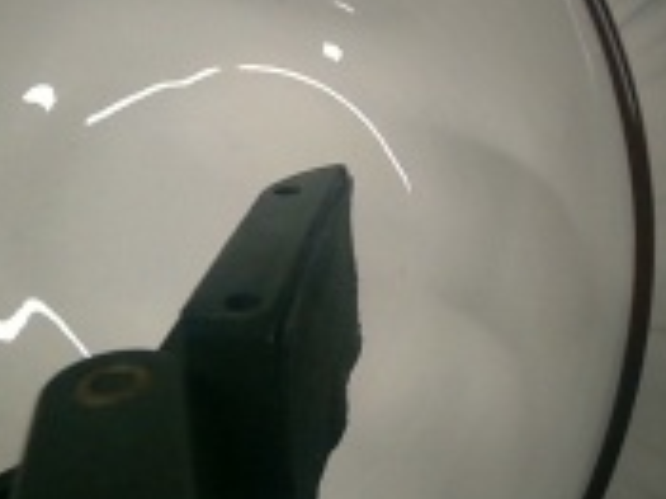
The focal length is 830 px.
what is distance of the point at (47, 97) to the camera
About 0.164m.
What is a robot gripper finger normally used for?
It's used to grasp and hold objects so the robot can move them.
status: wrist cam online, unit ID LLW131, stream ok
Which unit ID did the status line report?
The reported unit ID is LLW131.
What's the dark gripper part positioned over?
a shiny, pale, dark-rimmed surface
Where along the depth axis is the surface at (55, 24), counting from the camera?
About 0.160m.
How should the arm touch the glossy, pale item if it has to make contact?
Approach slowly and press lightly, since a glossy surface like that could scratch or chip.
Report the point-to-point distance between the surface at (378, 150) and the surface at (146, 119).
About 0.044m.
